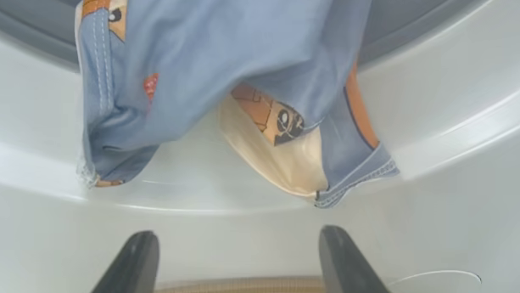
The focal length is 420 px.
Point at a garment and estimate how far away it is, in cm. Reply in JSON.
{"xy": [219, 25], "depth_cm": 14.6}
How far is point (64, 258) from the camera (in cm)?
27.8
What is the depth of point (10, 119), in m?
0.211
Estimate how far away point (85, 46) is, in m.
0.170
